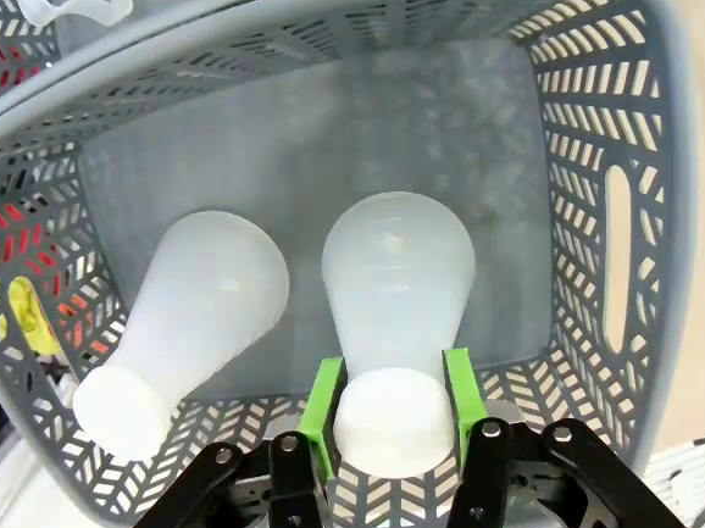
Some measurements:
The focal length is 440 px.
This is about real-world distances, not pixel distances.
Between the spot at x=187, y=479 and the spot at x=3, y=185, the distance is twenty centimetres.
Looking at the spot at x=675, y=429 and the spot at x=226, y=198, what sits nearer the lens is the spot at x=226, y=198.
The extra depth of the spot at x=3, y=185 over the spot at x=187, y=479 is nine centimetres.
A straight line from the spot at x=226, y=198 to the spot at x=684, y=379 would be thirty-seven centimetres long.
